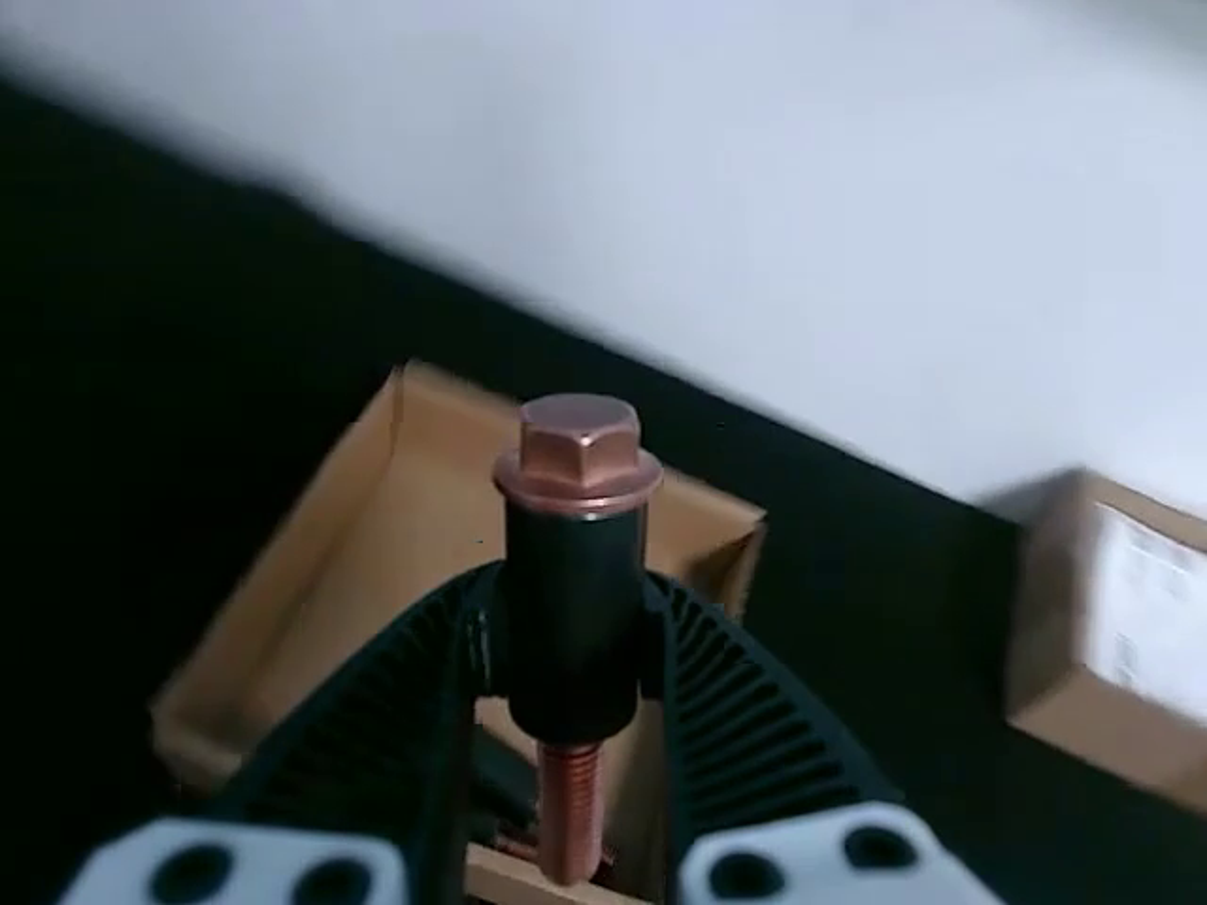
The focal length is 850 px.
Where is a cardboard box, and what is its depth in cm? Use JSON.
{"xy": [1079, 692], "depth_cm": 31.5}
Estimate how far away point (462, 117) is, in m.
0.39
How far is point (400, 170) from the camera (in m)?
0.42
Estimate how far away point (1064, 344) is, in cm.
34.3
